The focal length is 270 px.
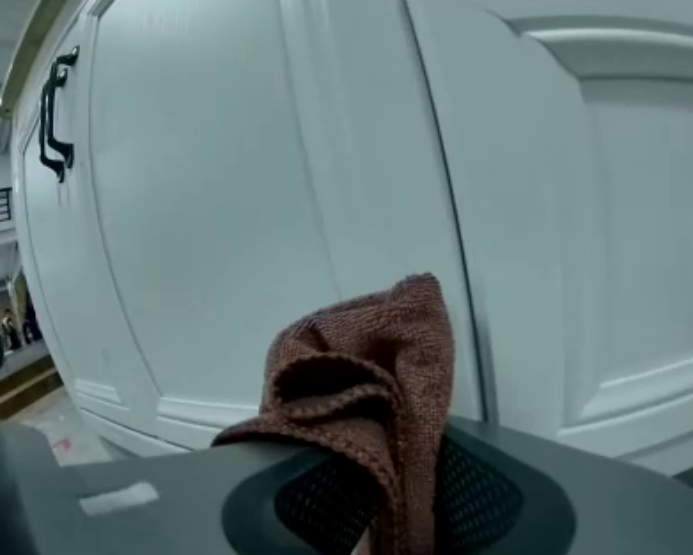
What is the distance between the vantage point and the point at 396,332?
3.42 inches

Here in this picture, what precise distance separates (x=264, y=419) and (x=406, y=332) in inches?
2.07

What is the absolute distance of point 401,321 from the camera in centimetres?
8.7

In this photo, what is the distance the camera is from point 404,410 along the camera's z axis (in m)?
0.081

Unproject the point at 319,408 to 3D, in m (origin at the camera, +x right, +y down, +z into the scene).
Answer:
(-0.009, 0.039, 0.078)

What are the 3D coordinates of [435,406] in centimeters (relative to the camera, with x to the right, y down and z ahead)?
(2.8, 4.3, 8.0)

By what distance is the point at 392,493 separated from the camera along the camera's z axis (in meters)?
0.074

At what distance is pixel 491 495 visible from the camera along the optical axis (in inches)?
2.18

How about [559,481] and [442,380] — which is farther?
[442,380]

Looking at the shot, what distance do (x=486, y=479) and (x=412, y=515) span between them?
3.7 cm

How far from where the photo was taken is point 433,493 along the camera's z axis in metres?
0.080

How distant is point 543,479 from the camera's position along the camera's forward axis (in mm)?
45

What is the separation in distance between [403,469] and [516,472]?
0.135 feet

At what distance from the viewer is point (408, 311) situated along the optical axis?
0.287 ft

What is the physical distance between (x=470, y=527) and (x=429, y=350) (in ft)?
0.203

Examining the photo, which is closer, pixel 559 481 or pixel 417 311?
pixel 559 481
